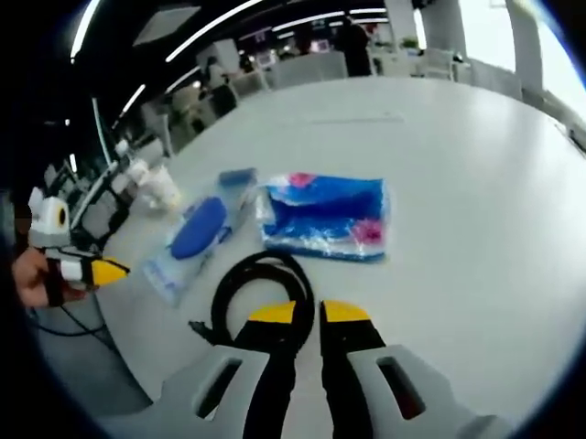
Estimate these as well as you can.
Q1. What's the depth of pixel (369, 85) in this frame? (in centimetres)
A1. 57.4 cm.

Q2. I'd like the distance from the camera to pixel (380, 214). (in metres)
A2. 0.176 m.

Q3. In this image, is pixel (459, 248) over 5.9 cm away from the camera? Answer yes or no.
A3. Yes.

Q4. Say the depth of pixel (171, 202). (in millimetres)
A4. 317 mm.

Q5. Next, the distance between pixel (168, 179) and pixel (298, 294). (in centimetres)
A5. 32.0 cm.

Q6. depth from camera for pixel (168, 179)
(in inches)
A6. 11.9 in.

